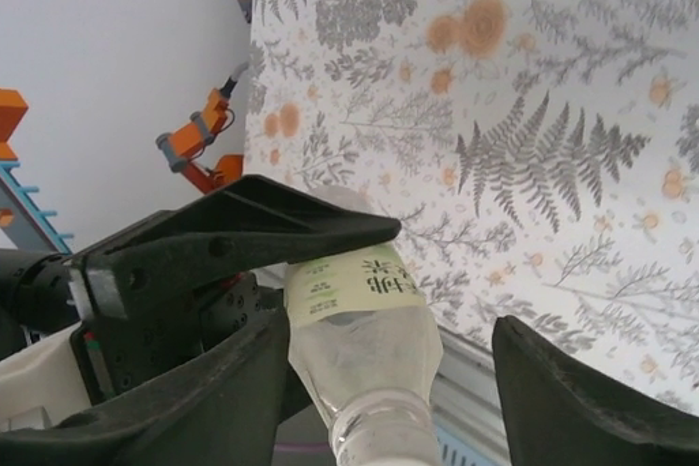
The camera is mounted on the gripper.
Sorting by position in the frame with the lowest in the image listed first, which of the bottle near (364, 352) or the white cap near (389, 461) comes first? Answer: the white cap
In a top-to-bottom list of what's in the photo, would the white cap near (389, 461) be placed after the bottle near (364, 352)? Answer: yes
